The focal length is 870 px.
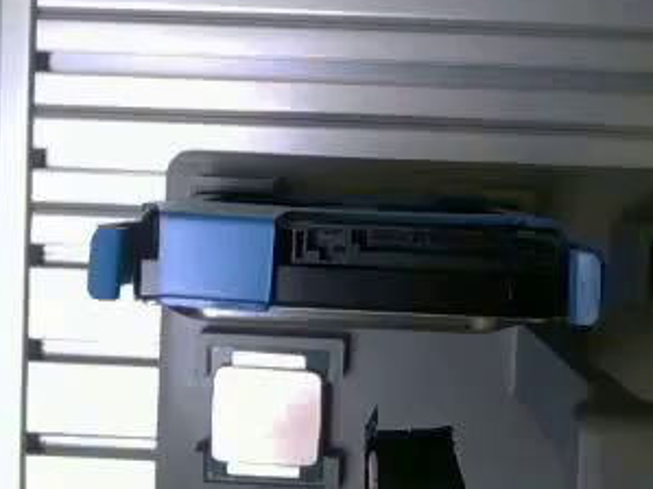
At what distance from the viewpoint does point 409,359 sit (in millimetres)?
346

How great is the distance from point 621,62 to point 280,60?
136 millimetres

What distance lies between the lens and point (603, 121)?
34.2 cm

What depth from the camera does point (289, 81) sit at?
34.7 centimetres

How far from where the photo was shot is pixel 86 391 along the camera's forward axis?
0.36 metres

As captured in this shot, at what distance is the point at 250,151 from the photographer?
13.77 inches

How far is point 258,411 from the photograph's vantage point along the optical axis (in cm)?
33.6

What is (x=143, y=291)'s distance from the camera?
0.652 ft

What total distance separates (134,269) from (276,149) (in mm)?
157

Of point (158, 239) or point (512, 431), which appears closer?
point (158, 239)

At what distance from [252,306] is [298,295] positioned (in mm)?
11

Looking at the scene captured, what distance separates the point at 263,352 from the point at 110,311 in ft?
0.22

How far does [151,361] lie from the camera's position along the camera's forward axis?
356 millimetres

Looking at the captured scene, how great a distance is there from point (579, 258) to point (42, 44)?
0.25m

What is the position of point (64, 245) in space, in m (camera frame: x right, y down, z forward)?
(-0.107, 0.000, 0.356)

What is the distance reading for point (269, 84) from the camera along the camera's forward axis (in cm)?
34.7

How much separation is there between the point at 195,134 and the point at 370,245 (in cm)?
17.0

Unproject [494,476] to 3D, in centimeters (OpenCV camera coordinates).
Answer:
(6.7, 9.2, 34.6)

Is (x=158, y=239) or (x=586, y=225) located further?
(x=586, y=225)

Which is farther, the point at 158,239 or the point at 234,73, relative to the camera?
the point at 234,73

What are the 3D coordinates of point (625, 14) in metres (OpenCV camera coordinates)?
(0.119, -0.092, 0.339)
